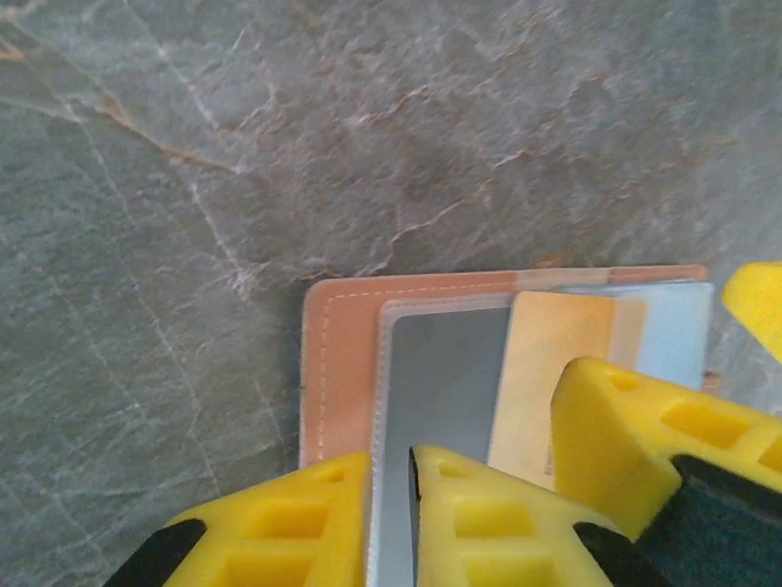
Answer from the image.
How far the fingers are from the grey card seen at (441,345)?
0.036 m

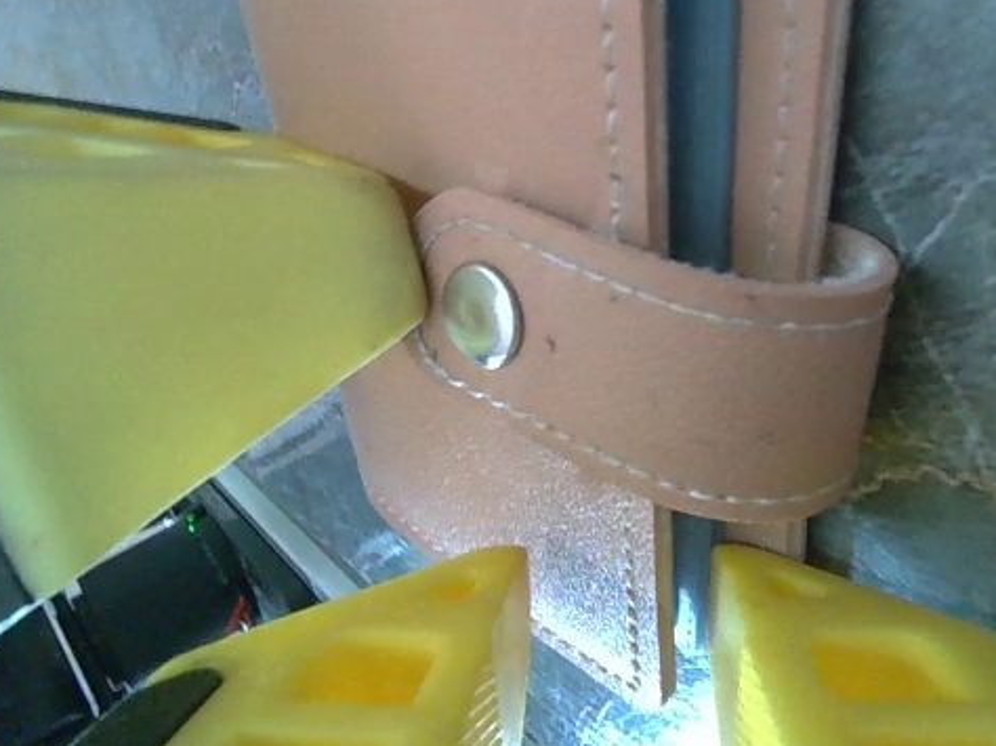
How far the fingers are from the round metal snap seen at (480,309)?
0.038 m

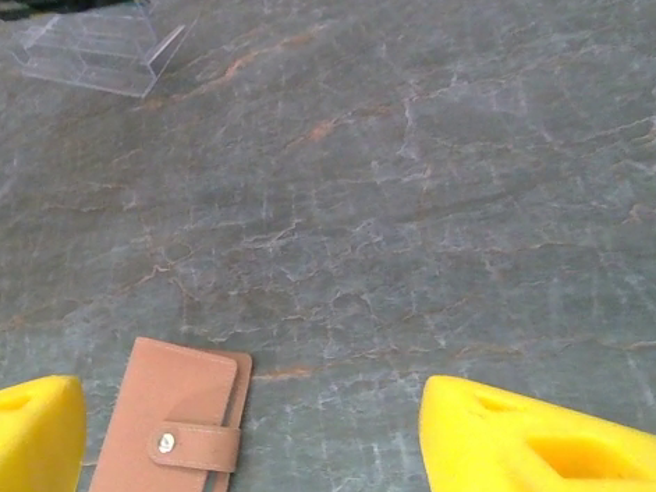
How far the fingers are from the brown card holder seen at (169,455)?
0.226 m

